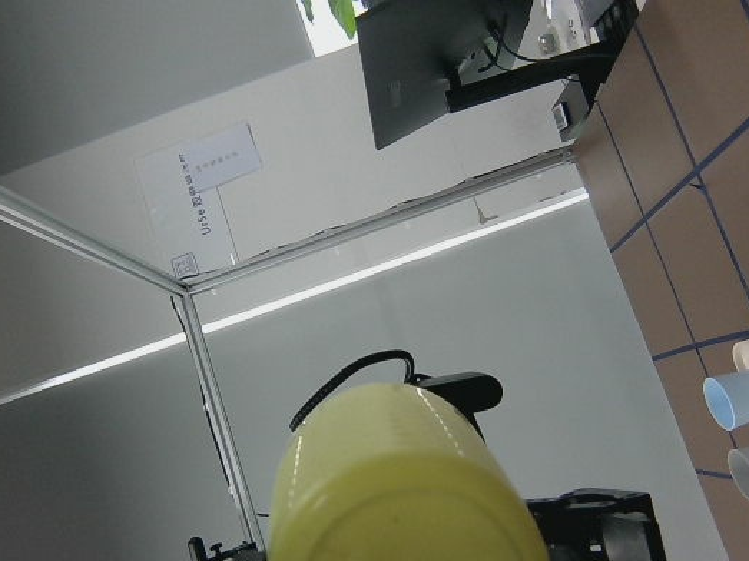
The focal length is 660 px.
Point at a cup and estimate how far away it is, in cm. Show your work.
Pixel: (738, 397)
Edges: (734, 372), (744, 423)
Span in pixels = √((744 - 734)² + (423 - 372)²) = 52 px
Actual span ≈ 6.8 cm
Distance from the camera = focal length × actual span / span in pixels = 660 × 6.8 / 52 = 86.3 cm
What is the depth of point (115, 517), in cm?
252.5
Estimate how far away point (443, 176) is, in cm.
255.1
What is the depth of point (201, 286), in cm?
147.6
